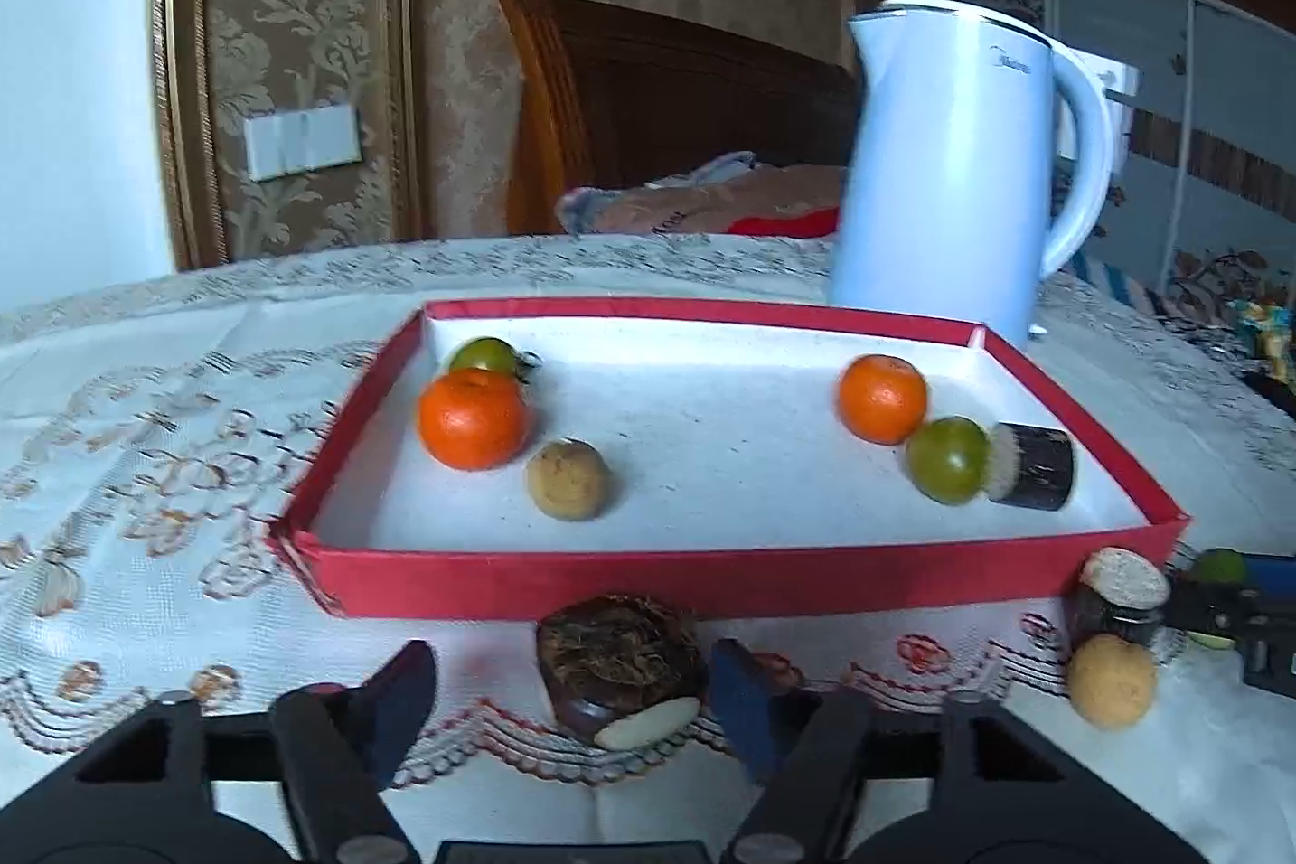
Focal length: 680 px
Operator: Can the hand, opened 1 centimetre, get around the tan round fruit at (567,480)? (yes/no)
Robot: No
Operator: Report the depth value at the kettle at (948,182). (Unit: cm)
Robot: 32.9 centimetres, roughly.
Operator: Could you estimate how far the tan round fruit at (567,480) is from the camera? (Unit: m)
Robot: The camera is 0.225 metres from the tan round fruit at (567,480).
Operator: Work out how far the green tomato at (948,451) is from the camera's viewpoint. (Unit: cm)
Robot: I'd say 23.1 centimetres.
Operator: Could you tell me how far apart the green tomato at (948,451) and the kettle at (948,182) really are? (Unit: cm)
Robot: Approximately 21.3 centimetres.
